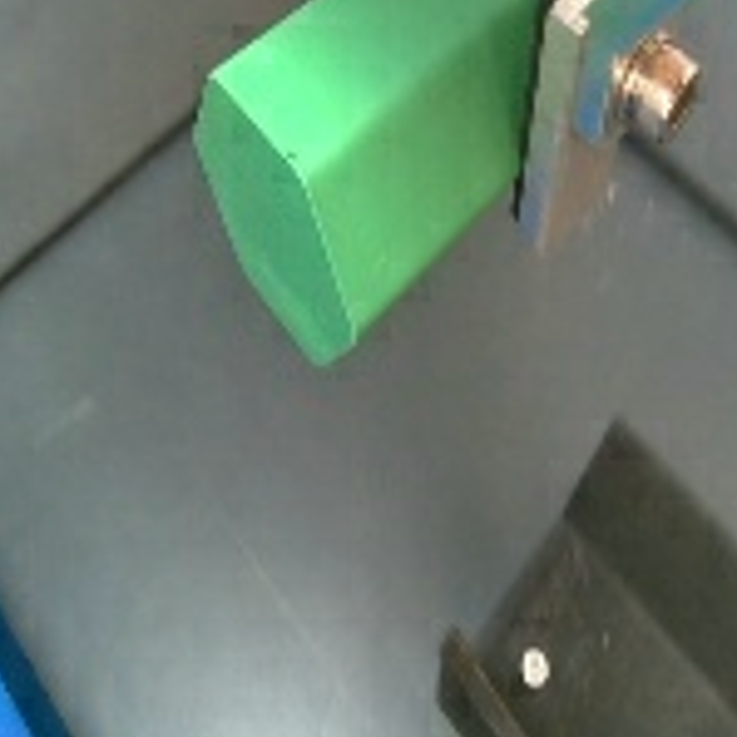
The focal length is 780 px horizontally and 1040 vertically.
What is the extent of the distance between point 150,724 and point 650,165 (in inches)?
12.08

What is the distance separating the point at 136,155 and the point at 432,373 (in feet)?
0.586

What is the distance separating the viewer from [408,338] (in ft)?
1.211

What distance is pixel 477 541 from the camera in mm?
334

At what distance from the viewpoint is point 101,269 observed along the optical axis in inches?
15.42

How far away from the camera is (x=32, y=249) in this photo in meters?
0.390

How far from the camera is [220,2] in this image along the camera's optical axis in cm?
41.2

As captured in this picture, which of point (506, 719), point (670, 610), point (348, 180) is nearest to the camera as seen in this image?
point (348, 180)

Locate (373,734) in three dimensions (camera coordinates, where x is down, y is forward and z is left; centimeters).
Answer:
(10.5, 31.0, -0.2)

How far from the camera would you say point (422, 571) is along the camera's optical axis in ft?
1.086

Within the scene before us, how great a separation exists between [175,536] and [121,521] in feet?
0.081

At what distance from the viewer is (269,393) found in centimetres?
36.3

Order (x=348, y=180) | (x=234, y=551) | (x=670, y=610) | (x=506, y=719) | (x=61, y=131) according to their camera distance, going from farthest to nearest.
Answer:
(x=61, y=131)
(x=234, y=551)
(x=670, y=610)
(x=506, y=719)
(x=348, y=180)

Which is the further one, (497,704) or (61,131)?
(61,131)

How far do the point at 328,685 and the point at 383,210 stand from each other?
0.750 ft

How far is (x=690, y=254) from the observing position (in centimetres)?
37.6

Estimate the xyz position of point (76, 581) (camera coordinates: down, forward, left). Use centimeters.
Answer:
(6.6, 33.8, 12.2)

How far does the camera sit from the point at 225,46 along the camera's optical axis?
16.46 inches

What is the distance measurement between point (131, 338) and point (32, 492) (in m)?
0.066

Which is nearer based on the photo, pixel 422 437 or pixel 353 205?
pixel 353 205

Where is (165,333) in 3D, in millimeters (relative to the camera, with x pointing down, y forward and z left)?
(-13, 377, 96)

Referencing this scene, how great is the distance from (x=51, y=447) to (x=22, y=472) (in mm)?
14

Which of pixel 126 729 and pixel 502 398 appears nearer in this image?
pixel 126 729
